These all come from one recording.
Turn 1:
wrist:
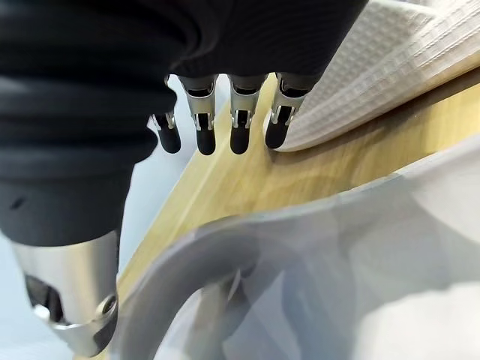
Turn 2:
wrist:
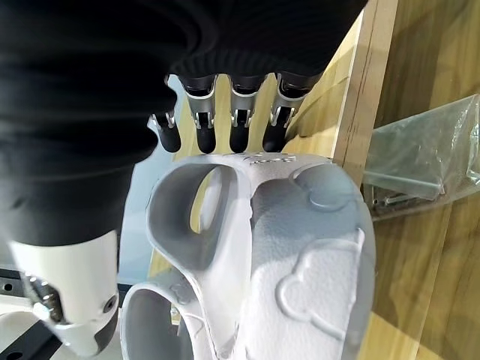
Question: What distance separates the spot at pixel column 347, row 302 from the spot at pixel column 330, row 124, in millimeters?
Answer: 103 mm

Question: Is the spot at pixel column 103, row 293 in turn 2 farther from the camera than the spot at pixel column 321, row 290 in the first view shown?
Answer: No

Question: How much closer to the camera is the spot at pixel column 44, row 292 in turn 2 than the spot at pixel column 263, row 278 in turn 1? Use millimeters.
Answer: 71 mm

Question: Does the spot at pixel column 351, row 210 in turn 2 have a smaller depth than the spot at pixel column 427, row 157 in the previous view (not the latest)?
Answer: Yes

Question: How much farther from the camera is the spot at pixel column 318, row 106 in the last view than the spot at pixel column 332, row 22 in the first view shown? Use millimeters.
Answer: 80 mm

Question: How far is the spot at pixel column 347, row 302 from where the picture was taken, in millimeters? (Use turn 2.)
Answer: 55 mm

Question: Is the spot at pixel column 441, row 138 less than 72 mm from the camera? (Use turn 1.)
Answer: No

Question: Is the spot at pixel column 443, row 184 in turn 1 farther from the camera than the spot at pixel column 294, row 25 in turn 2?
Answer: Yes

